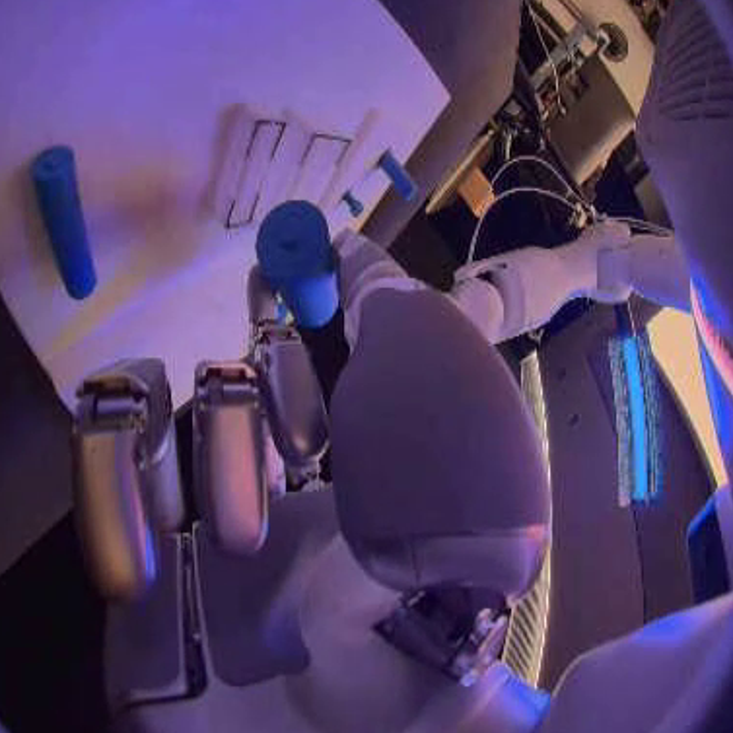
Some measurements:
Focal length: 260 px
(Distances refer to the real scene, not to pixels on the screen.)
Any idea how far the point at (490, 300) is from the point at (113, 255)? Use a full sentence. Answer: The distance separating the point at (490, 300) and the point at (113, 255) is roughly 0.394 metres.
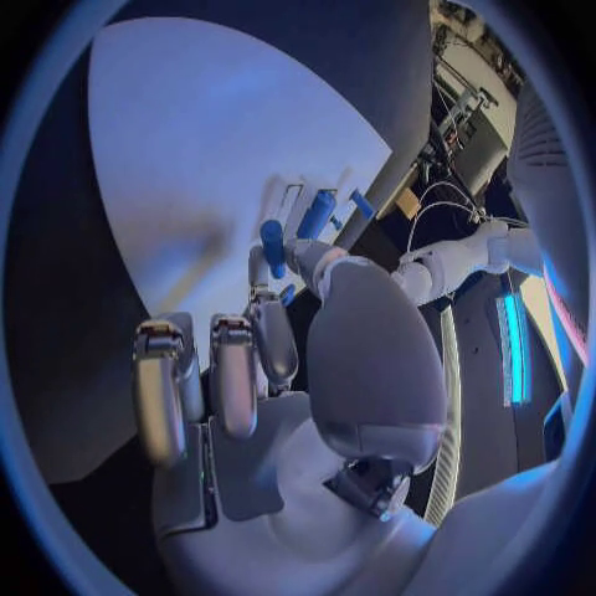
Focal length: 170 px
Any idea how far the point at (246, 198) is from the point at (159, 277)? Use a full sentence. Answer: The distance separating the point at (246, 198) and the point at (159, 277) is roughly 0.077 metres.
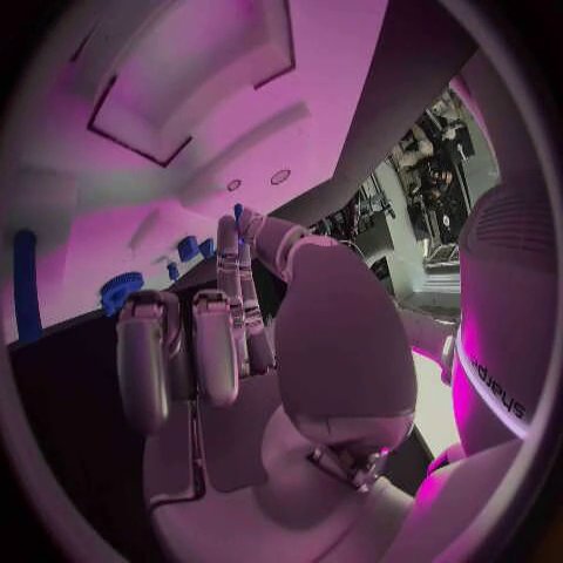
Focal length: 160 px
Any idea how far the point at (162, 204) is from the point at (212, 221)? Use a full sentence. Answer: The distance separating the point at (162, 204) and the point at (212, 221) is roughly 0.069 metres.
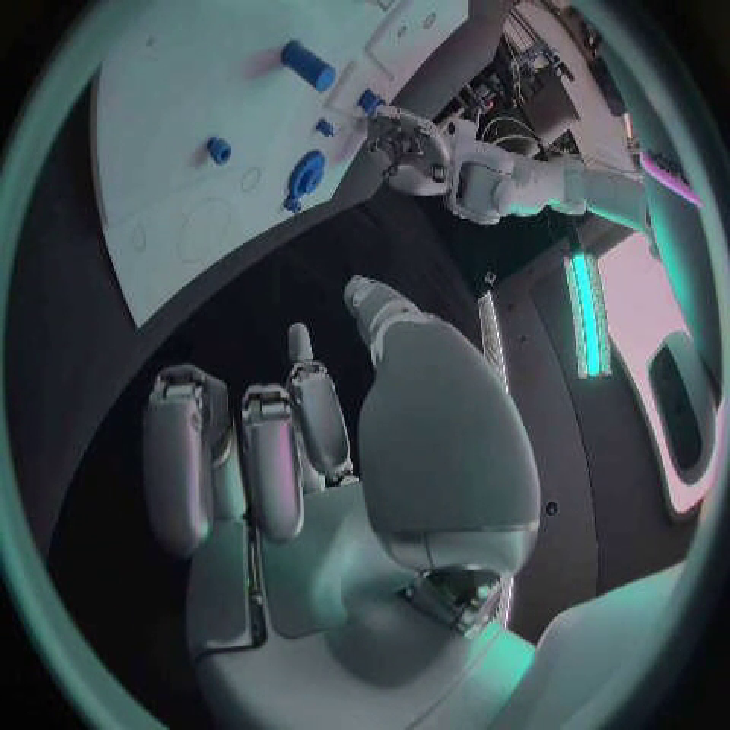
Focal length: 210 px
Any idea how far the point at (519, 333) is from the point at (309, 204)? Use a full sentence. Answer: The distance separating the point at (519, 333) and the point at (309, 204) is roughly 2.469 metres.
